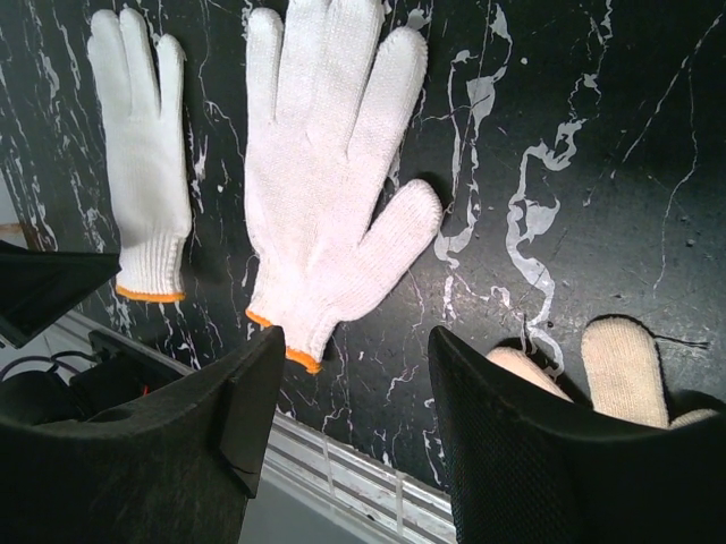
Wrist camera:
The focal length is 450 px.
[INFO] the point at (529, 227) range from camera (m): 0.210
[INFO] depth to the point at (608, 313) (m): 0.202
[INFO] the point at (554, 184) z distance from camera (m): 0.197
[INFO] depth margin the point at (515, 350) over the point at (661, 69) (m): 0.067
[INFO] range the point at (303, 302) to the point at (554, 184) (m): 0.179
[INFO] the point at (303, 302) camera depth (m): 0.309
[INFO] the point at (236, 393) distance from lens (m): 0.090
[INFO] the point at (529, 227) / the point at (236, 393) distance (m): 0.166
